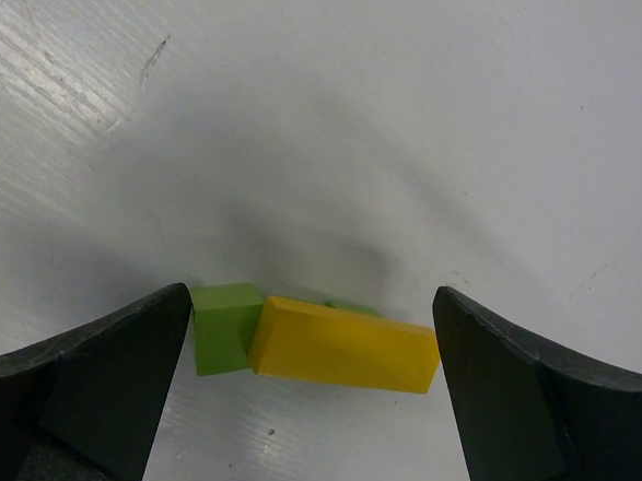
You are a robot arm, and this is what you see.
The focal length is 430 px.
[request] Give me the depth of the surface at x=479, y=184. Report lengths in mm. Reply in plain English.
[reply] The range from the camera to the surface at x=479, y=184 is 209mm.
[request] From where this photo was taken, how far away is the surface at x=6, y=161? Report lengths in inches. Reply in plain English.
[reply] In camera coordinates, the surface at x=6, y=161 has a depth of 5.4in.
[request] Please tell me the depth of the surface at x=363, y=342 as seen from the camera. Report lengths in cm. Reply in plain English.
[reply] The z-distance from the camera to the surface at x=363, y=342 is 15.9cm.
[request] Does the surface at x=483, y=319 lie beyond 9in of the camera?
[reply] No
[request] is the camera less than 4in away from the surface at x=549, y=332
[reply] No
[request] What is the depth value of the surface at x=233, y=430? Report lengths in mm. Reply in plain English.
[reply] In camera coordinates, the surface at x=233, y=430 has a depth of 188mm.
